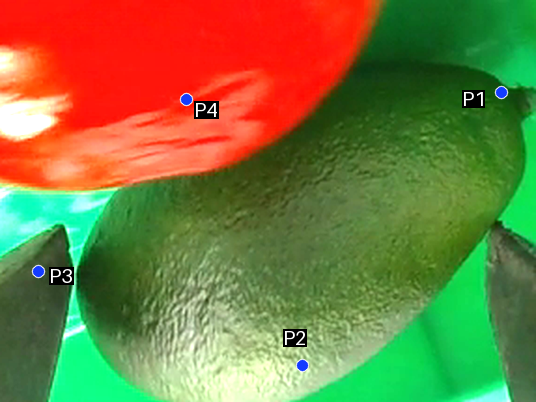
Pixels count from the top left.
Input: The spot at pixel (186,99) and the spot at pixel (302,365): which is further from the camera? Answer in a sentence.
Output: The farther one is the spot at pixel (302,365).
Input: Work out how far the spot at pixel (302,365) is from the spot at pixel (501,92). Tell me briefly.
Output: Straight line: 68 millimeters.
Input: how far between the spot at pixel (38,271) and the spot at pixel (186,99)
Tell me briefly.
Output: Looks like 67 millimeters.
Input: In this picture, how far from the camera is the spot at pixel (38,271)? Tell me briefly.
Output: Maybe 132 millimeters.
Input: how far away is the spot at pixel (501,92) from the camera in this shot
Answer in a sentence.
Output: That's 147 millimeters.
